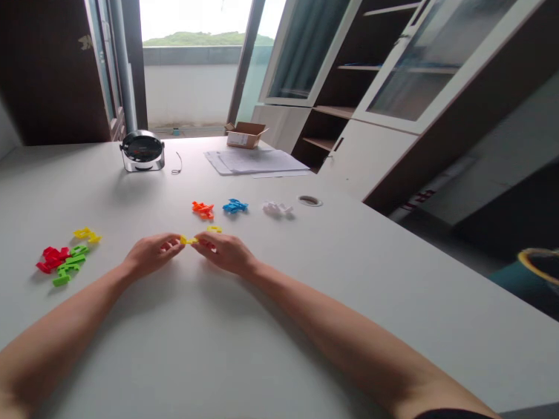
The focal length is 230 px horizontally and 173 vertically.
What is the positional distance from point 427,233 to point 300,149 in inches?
46.74

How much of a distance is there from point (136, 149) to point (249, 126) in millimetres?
572

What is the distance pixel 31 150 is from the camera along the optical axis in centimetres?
65.3

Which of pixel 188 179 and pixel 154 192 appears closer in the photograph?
pixel 154 192

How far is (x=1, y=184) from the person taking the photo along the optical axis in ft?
1.50

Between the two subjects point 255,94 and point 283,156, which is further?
point 255,94

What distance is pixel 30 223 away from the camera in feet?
1.45

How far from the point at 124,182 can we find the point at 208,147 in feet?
1.54

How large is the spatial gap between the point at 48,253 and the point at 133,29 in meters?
1.98

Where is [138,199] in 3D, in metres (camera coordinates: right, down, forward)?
(-0.381, -0.030, 0.596)

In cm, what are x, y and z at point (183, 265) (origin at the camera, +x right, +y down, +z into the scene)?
(-17.9, 15.5, 45.7)

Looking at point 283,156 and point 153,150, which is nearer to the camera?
point 153,150

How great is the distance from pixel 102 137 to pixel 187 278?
963 millimetres

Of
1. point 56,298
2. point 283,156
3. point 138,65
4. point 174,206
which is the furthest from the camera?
point 138,65

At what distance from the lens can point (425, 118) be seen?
158.4cm

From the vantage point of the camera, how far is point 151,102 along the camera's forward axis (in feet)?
8.55

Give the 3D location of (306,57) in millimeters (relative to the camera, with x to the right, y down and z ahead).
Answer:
(206, -1465, 1840)

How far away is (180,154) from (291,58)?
1.54 metres

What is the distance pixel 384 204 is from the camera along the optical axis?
6.645 feet

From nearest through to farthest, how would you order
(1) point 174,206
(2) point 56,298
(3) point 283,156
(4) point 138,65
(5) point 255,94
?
(2) point 56,298, (1) point 174,206, (3) point 283,156, (4) point 138,65, (5) point 255,94

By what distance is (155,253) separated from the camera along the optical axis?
0.40 meters

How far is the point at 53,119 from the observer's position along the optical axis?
0.67m

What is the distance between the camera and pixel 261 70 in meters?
2.02
